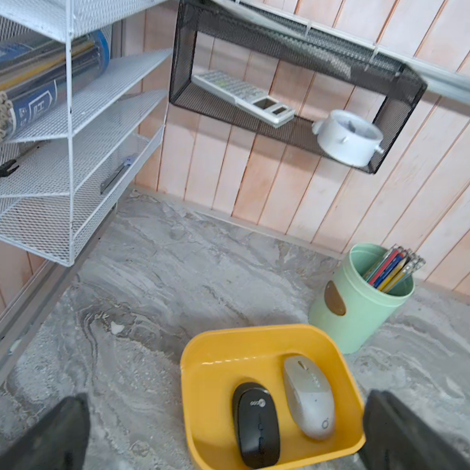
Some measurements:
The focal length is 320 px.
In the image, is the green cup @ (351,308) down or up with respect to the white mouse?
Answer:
Up.
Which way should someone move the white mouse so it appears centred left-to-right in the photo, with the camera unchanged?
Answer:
Left.
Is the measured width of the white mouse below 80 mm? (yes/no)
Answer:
Yes.
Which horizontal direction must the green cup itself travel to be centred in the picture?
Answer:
Left.
